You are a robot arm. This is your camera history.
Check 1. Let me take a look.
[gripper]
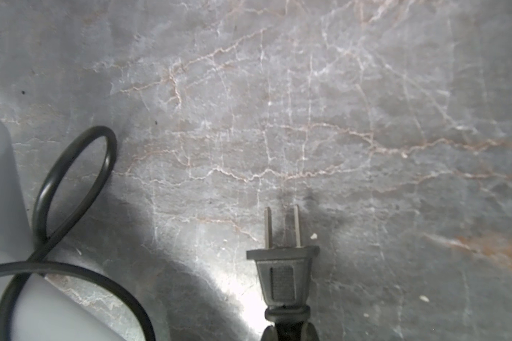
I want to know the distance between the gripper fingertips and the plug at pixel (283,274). 2.4 cm
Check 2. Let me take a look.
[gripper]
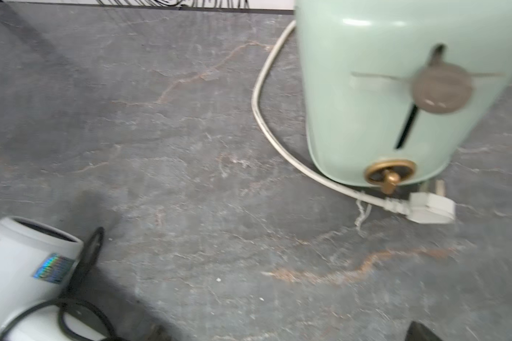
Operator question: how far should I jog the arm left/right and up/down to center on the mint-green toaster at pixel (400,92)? right: 5.7 cm / up: 7.6 cm
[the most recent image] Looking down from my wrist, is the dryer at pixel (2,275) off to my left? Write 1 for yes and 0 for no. 1
